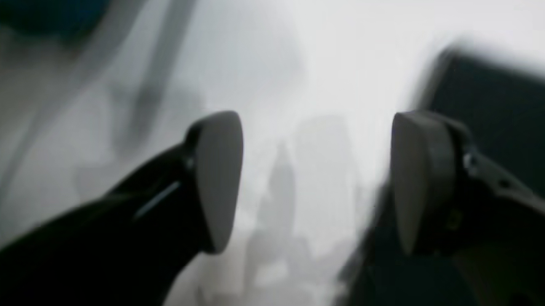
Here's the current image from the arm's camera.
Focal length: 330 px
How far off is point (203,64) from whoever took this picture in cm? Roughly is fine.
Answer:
18 centimetres.
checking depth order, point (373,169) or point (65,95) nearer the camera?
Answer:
Point (373,169).
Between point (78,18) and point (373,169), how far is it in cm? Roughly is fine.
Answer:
17 centimetres.
